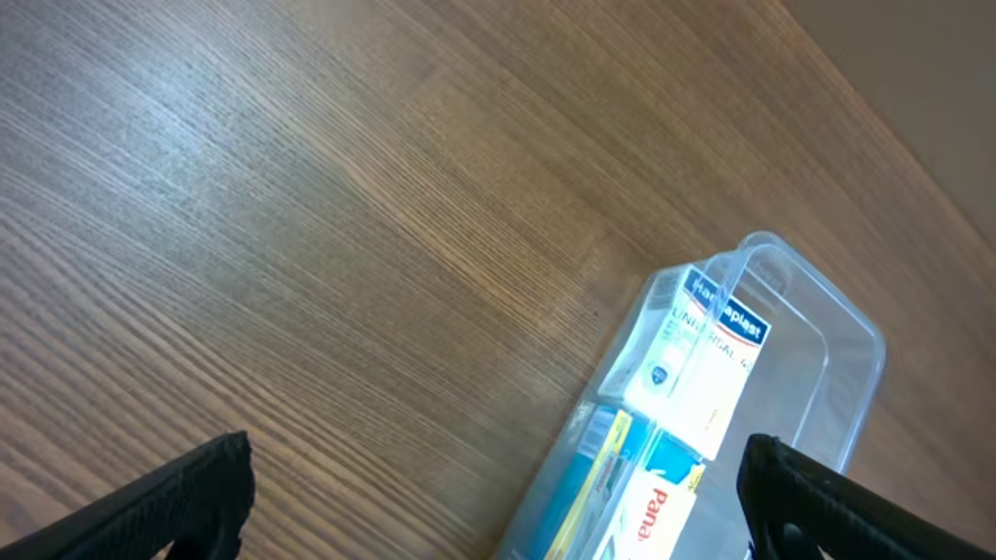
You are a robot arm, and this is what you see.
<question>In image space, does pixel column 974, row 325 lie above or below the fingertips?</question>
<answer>Above</answer>
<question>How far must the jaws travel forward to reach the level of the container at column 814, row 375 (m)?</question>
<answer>0.213 m</answer>
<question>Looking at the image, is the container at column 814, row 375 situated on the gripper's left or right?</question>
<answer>Right</answer>
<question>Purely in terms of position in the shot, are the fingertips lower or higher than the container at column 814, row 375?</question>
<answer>Lower</answer>
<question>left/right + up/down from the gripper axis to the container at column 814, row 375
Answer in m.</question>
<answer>Right 0.218 m and down 0.139 m</answer>
